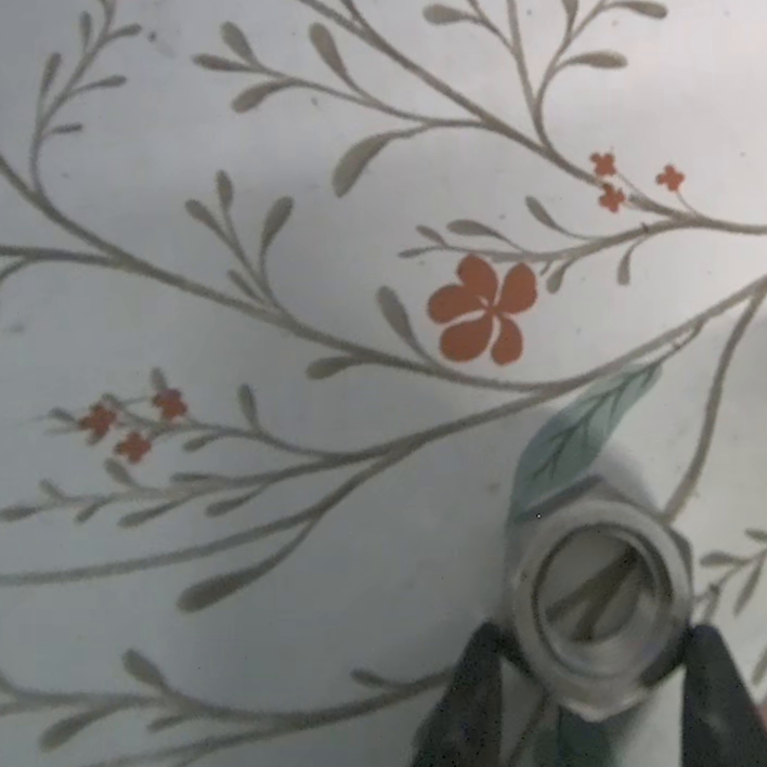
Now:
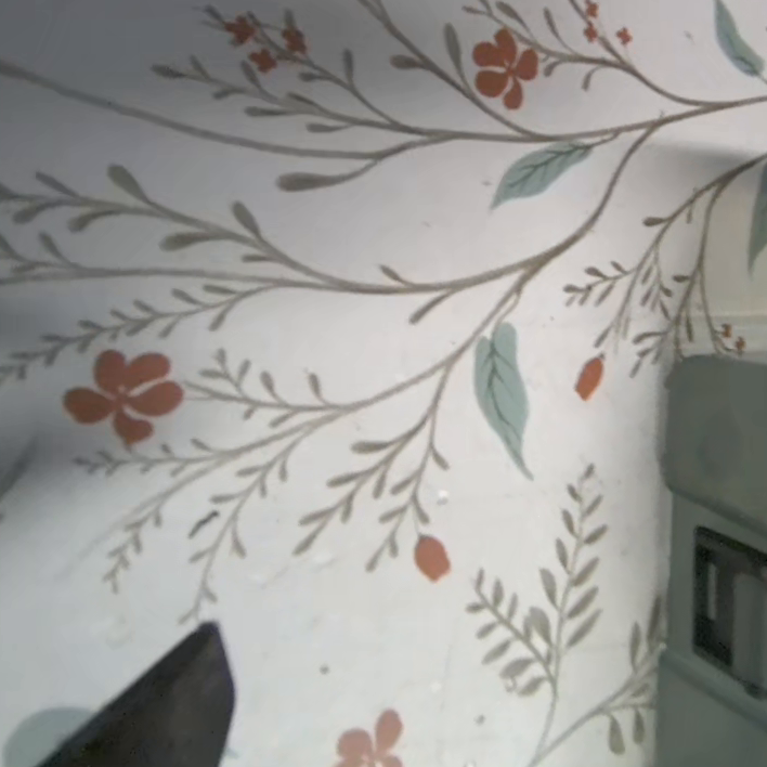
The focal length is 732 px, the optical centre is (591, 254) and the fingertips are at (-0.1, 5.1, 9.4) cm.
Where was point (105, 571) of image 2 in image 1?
out of view
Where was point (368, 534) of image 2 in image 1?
out of view
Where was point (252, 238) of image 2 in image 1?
[159, 695]
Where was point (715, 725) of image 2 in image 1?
out of view
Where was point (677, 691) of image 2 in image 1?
out of view
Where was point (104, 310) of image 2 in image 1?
out of view
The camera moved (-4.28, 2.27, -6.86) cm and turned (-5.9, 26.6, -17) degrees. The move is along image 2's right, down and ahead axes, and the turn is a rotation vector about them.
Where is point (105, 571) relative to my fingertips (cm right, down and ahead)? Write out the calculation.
Same point in image 1: out of view, so can't triangulate
Depth by eye ≈ 11.5 cm
Right of the camera ≈ -7.7 cm
Down from the camera ≈ 4.7 cm
From the fingertips = (right, down, depth) - fingertips = (-7.7, 4.7, 11.5) - (-0.1, 5.1, 9.4) = (-7.6, -0.4, 2.1) cm
Is that point where the fingertips would close? no
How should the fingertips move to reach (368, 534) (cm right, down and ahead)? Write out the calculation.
Same point in image 1: out of view, so can't triangulate
Depth by eye ≈ 14.1 cm
Right of the camera ≈ -4.3 cm
Down from the camera ≈ 5.0 cm
From the fingertips = (right, down, depth) - fingertips = (-4.3, 5.0, 14.1) - (-0.1, 5.1, 9.4) = (-4.2, -0.1, 4.7) cm
Is that point where the fingertips would close? no
